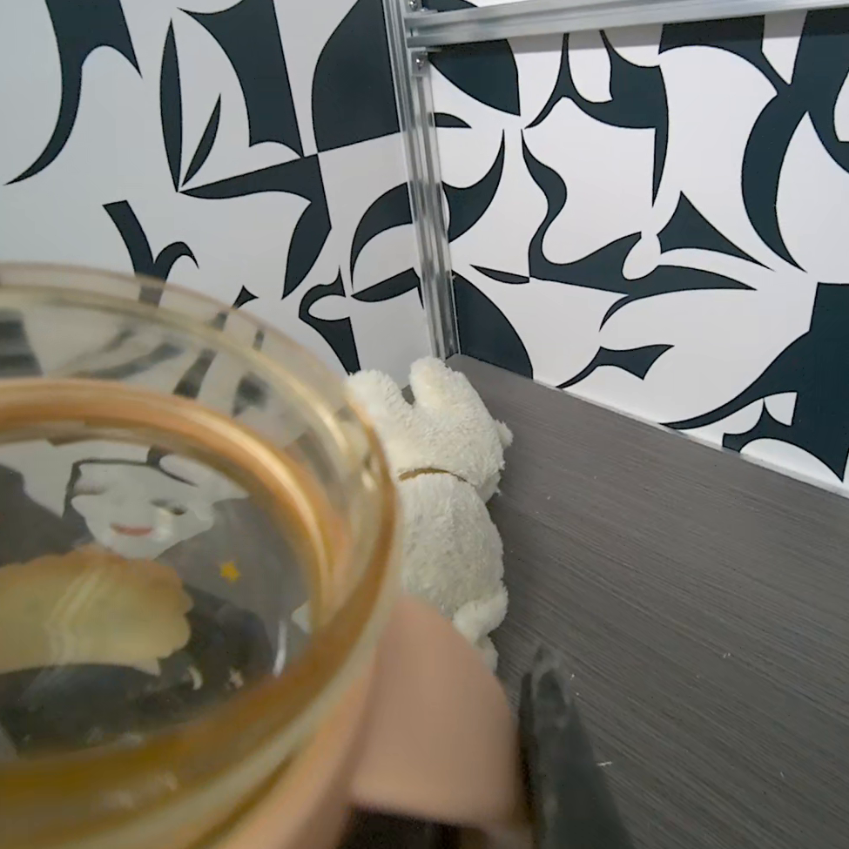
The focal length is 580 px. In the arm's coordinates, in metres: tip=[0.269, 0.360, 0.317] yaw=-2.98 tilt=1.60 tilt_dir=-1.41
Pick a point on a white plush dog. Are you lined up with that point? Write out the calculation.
White plush dog: at (445, 442)
Spot straight below the gripper: below the picture
Error right in the picture ≈ -0.077 m
Error up in the picture ≈ 0.363 m
Picture right, in the arm's axes = (cos(yaw), sin(yaw)) = (cos(-2.98), sin(-2.98)) = (-0.987, -0.161)
Picture up, in the arm's axes = (-sin(yaw), cos(yaw)) = (0.161, -0.987)
Move = error right × picture right + error up × picture up = -0.077 × (-0.987, -0.161) + 0.363 × (0.161, -0.987) = (0.134, -0.346) m
Target = tip + move = (0.269, 0.360) + (0.134, -0.346) = (0.403, 0.014) m
Length of the move = √(0.134² + (-0.346)²) = 0.371 m
Lined up (within 0.02 m)? 0.371 ≥ 0.02, so no
